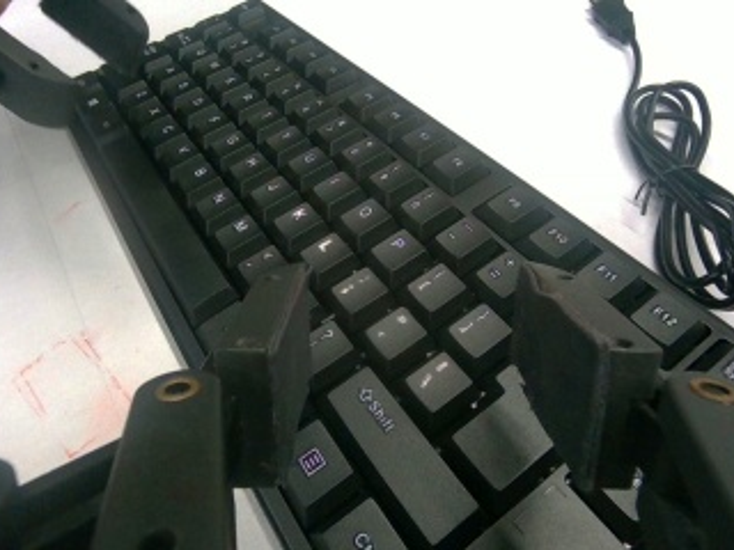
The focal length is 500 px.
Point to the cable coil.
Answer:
(686,195)

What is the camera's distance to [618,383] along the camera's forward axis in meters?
0.070

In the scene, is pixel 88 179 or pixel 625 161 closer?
pixel 625 161

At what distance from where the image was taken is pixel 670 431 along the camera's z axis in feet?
0.210

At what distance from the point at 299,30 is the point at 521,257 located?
0.605ft

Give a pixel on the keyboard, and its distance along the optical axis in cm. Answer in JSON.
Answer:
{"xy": [342, 173], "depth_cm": 18.4}

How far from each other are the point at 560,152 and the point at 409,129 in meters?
0.068

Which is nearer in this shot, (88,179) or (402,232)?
(402,232)

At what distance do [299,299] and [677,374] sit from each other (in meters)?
0.060

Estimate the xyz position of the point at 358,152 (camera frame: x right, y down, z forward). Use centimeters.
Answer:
(-0.3, -4.7, 19.0)

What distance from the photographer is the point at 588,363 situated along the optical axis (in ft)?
0.241

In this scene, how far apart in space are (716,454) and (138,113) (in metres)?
0.245

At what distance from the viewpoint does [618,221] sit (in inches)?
7.36

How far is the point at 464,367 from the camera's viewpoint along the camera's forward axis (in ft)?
0.450

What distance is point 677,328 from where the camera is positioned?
0.132 meters

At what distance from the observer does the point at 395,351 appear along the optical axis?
0.138 meters

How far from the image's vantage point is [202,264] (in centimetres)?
16.9

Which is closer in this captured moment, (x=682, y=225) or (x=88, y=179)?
(x=682, y=225)

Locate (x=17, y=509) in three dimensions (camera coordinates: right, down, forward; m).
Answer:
(-0.039, 0.026, 0.056)
